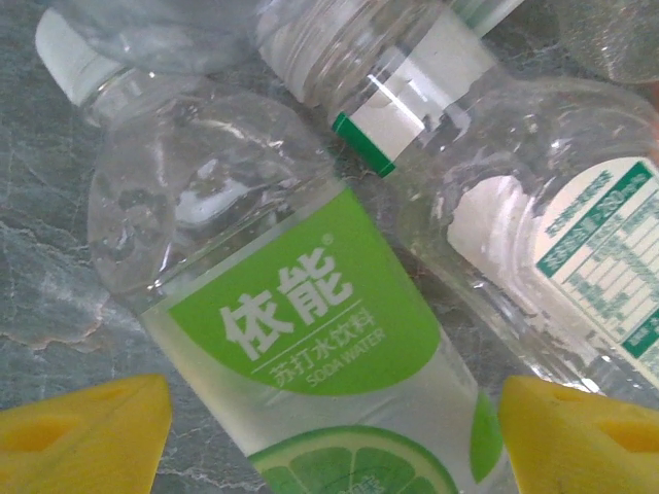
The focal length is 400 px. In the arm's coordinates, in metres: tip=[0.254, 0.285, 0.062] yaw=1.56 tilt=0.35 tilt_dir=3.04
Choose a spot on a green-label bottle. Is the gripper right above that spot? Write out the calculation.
Green-label bottle: at (309, 309)
Where the gripper would land: (335, 394)
Error right in the picture ≈ -0.006 m
Error up in the picture ≈ 0.023 m
Picture right, in the arm's axes = (cos(yaw), sin(yaw)) = (cos(1.56), sin(1.56)) = (0.011, 1.000)
Picture up, in the arm's axes = (-sin(yaw), cos(yaw)) = (-1.000, 0.011)
Move = error right · picture right + error up · picture up = -0.006 · (0.011, 1.000) + 0.023 · (-1.000, 0.011) = (-0.023, -0.006) m
New position = tip + move = (0.254, 0.285) + (-0.023, -0.006) = (0.231, 0.279) m
Length of the move = √((-0.023)² + (-0.006)²) = 0.024 m
Lined up (within 0.02 m)? 0.024 ≥ 0.02, so no
